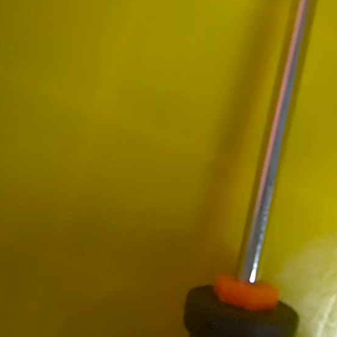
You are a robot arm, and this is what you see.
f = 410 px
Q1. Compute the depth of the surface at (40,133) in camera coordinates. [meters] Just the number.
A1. 0.095

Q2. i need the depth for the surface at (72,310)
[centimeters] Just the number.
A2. 9.6

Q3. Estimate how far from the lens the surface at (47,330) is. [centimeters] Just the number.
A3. 9.6

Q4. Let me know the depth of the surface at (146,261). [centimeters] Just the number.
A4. 9.6

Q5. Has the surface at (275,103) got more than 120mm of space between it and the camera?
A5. no

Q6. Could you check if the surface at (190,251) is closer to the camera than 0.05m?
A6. no

